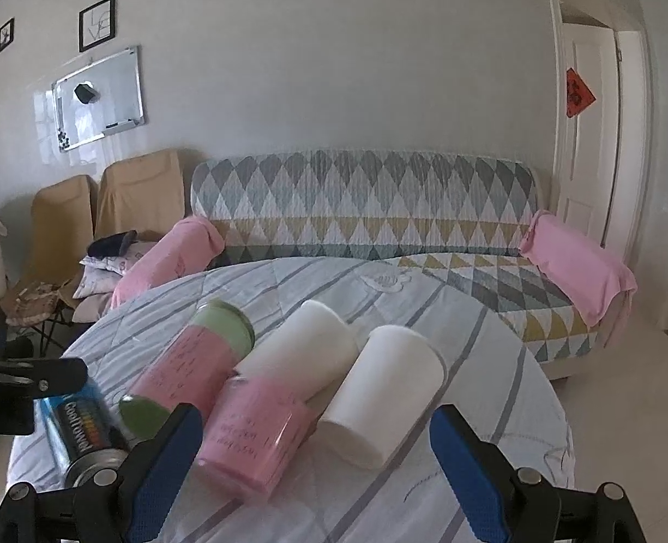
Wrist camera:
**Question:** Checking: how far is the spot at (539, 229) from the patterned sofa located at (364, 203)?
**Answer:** 80.4cm

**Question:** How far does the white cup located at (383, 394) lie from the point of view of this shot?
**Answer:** 20.3cm

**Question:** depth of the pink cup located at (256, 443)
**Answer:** 17.4cm

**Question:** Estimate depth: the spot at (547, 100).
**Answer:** 134.7cm

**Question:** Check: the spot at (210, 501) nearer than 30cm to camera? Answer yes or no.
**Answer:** Yes

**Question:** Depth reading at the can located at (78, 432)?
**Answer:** 15.5cm

